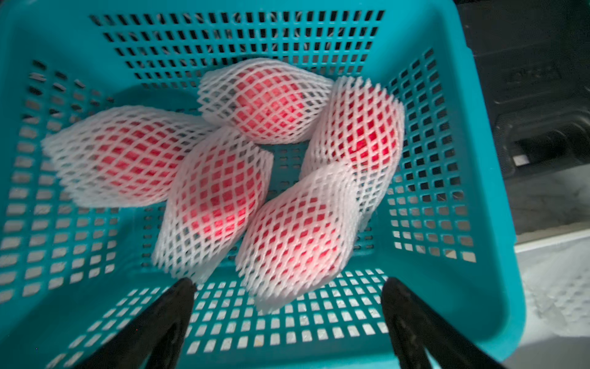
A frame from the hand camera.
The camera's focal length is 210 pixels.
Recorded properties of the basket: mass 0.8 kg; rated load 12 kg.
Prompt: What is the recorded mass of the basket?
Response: 0.8 kg

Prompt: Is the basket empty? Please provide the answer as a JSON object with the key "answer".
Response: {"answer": "no"}

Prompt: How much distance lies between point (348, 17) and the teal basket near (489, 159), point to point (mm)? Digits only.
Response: 152

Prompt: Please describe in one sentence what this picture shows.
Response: The picture shows a teal perforated plastic basket holding five red, rounded items wrapped in white foam nets, with two dark gripper fingers visible at the lower edge.

